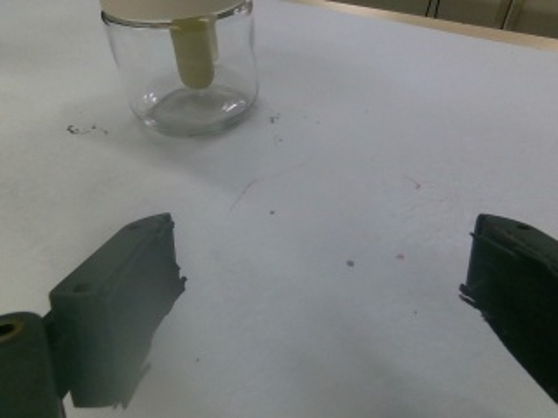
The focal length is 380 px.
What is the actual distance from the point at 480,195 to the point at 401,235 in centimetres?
5.2

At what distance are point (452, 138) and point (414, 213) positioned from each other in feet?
0.245

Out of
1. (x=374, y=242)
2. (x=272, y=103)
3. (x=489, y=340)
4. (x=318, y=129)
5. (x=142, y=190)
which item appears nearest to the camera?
(x=489, y=340)

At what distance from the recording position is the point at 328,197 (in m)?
0.191

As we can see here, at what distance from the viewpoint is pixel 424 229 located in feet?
0.567

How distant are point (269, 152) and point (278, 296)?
0.099m

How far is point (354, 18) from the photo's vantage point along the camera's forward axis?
0.390m

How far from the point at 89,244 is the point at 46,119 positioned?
135mm

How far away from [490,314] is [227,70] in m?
0.185

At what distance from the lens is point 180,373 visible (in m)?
0.130

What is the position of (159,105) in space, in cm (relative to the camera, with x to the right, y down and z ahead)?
(-7.0, -6.1, 22.4)

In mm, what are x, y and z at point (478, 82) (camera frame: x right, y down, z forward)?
(149, -94, 277)

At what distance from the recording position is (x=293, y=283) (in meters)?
0.155

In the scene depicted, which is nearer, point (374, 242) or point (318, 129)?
point (374, 242)

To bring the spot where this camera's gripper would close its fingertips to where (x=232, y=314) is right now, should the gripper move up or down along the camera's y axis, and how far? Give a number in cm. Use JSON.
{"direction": "down", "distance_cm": 3.4}

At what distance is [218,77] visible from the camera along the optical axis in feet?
0.719

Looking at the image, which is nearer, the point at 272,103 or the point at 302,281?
the point at 302,281

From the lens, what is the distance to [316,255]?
0.164 metres

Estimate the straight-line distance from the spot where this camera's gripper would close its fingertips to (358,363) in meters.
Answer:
0.052

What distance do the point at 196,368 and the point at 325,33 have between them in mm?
327

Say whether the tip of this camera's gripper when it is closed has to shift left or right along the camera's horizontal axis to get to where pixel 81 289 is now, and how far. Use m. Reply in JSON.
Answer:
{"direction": "left", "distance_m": 0.045}

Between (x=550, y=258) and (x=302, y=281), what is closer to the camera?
(x=550, y=258)

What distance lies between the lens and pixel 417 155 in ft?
0.700

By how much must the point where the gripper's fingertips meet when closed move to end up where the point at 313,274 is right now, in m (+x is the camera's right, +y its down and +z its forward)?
(0.003, 0.021, 0.045)

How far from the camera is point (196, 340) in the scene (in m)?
0.138

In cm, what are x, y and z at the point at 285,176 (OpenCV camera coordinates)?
(0.3, -1.7, 20.4)

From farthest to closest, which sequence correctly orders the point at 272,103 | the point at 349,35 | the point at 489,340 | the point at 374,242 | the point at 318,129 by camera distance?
1. the point at 349,35
2. the point at 272,103
3. the point at 318,129
4. the point at 374,242
5. the point at 489,340
